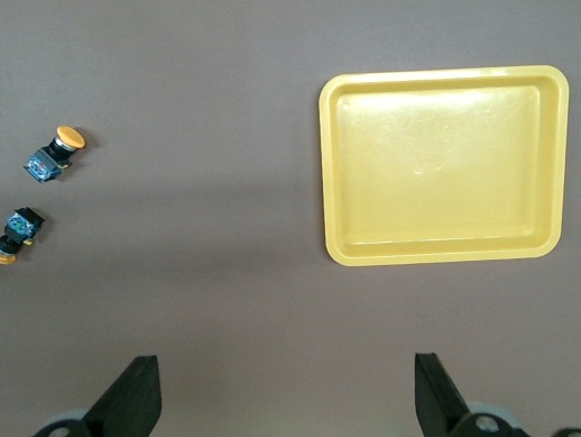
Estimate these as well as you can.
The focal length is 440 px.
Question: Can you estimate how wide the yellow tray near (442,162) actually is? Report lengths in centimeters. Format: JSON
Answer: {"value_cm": 33.3}

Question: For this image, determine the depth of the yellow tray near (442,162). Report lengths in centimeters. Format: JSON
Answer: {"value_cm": 62.0}

